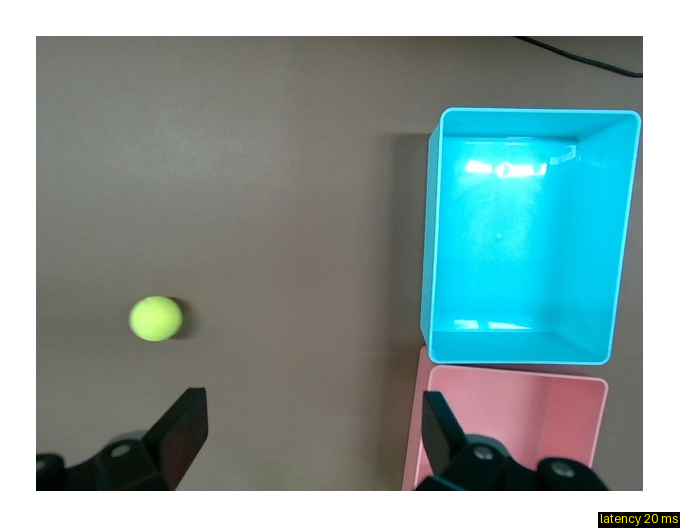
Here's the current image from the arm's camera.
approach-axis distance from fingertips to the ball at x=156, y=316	313 millimetres
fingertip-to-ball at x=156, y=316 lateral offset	left 229 millimetres
